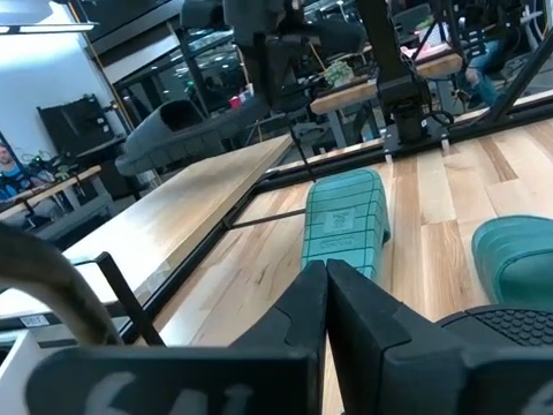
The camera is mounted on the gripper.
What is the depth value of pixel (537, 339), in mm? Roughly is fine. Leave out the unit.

186

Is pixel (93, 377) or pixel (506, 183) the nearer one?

pixel (93, 377)

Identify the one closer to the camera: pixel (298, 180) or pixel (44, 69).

pixel (298, 180)

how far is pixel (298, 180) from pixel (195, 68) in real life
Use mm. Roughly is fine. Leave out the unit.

3808

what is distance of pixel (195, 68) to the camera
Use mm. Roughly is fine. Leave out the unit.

4212

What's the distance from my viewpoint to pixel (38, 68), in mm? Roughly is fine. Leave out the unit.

3879

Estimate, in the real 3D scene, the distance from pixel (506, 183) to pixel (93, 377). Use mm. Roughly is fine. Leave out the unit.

558

